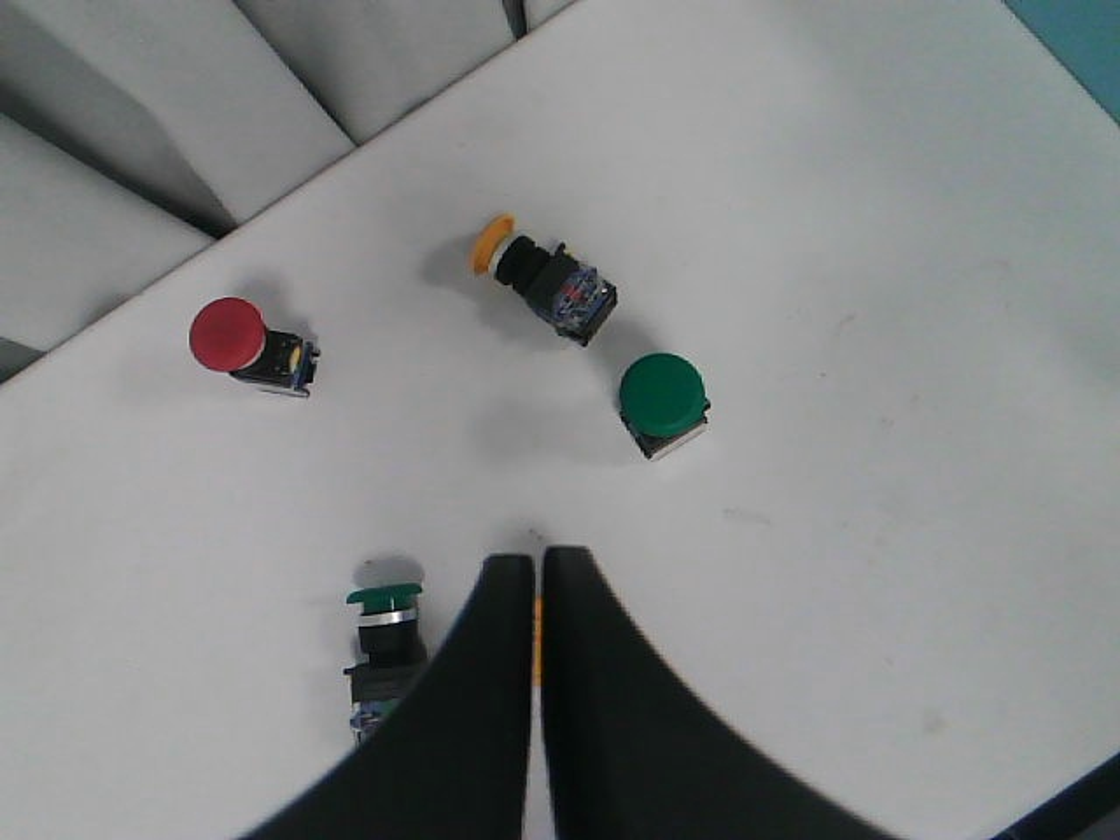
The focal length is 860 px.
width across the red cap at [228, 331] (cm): 3.8
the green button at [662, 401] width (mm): 37
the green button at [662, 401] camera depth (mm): 385
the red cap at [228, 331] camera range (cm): 42.9
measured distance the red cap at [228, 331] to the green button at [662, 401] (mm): 218
